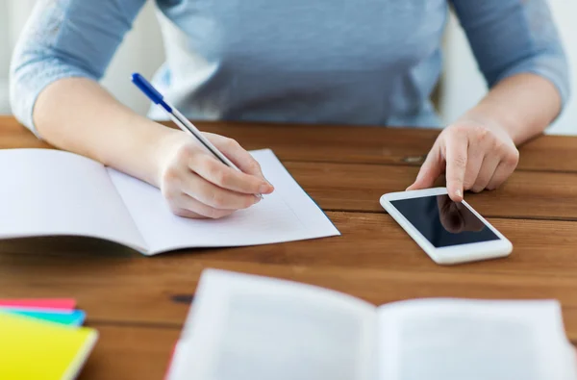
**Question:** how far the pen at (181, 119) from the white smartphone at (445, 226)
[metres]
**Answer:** 0.209 m

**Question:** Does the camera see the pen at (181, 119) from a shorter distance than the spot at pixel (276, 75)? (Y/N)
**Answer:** Y

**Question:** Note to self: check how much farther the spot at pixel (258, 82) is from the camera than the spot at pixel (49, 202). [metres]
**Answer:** 0.282 m

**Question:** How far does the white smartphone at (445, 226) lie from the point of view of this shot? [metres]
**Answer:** 0.708 m

